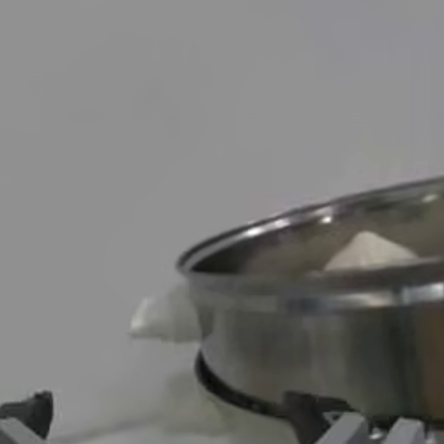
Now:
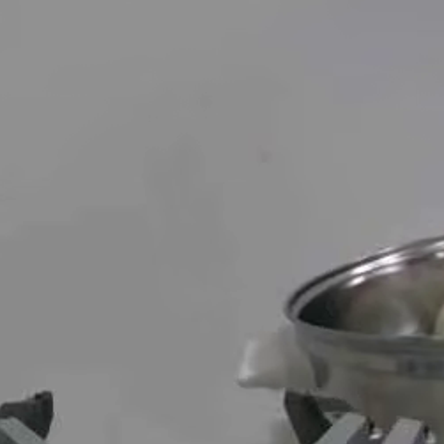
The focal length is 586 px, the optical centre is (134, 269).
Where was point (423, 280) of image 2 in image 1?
[310, 241]
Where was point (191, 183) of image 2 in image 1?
[98, 153]
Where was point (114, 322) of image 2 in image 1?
[20, 292]
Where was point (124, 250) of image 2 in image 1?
[30, 219]
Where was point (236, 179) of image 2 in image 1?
[141, 150]
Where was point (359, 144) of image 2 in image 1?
[258, 119]
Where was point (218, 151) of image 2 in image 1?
[124, 122]
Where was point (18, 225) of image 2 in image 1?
out of view
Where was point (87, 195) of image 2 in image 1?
out of view
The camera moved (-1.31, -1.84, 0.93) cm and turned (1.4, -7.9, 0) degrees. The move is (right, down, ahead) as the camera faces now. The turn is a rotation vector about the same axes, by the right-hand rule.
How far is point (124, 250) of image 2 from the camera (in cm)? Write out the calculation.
Same point in image 1: (30, 219)
Lens distortion: small
Corrected for the turn = (30, 219) rotated by (-1.4, 7.9, 0) degrees = (112, 234)
Parallax in y = 234 - 250 = -16 px
Pixels from centre = 234 - 269 = -35 px
Depth = (focal length * move down - pixels from centre * move ahead) / parallax = (586 * (-1.84) - (-35) * 0.93) / (-16) = (-1078.24 - (-32.55)) / (-16) = -1045.69 / (-16) = 65.4 cm
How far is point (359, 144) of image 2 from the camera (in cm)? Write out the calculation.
Same point in image 1: (258, 119)
Lens distortion: small
Corrected for the turn = (258, 119) rotated by (-1.4, 7.9, 0) degrees = (344, 129)
Parallax in x = 344 - 359 = -15 px
Pixels from centre = 344 - 134 = 210 px
Depth = (focal length * move right - pixels from centre * move ahead) / parallax = (586 * (-1.31) - 210 * 0.93) / (-15) = (-767.66 - 195.3) / (-15) = -962.96 / (-15) = 64.2 cm
